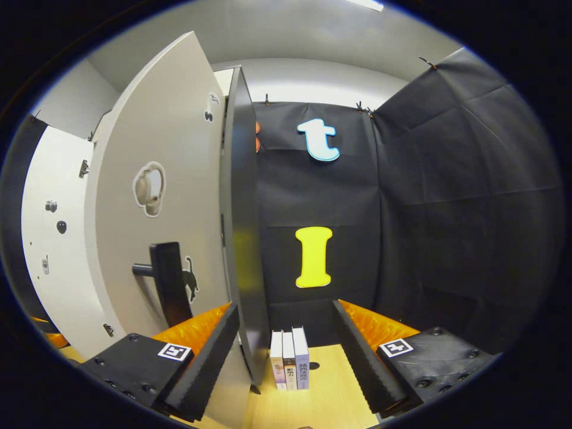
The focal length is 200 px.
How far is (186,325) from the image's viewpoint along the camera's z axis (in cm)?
9.1

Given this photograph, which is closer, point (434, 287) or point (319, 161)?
point (434, 287)

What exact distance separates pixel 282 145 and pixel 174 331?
0.893 meters

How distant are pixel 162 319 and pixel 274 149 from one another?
851 mm

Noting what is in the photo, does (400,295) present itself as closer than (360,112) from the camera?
Yes

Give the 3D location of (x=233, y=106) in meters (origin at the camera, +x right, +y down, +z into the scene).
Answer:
(-0.108, -0.256, 0.328)

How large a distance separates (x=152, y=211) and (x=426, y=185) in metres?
0.835

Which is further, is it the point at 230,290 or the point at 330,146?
the point at 330,146

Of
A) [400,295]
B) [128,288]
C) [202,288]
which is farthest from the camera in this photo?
[400,295]

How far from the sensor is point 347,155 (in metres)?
0.902

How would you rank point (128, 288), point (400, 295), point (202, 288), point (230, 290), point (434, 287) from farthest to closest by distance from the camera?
point (400, 295) > point (434, 287) > point (230, 290) > point (202, 288) > point (128, 288)

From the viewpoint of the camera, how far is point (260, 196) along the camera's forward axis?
802 millimetres

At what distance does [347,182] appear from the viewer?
888mm

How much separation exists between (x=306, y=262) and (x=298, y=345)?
1.493 feet

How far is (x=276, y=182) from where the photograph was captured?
82.2 cm

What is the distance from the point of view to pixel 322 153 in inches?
34.30

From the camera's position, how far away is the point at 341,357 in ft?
1.752

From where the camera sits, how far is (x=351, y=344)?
81 mm

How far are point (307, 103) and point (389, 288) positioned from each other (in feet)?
3.991

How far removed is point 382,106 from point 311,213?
816 millimetres

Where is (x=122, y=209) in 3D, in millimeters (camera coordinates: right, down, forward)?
(-115, -5, 97)

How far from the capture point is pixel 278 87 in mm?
941

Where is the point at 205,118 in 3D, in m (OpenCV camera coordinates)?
(-0.125, -0.173, 0.247)
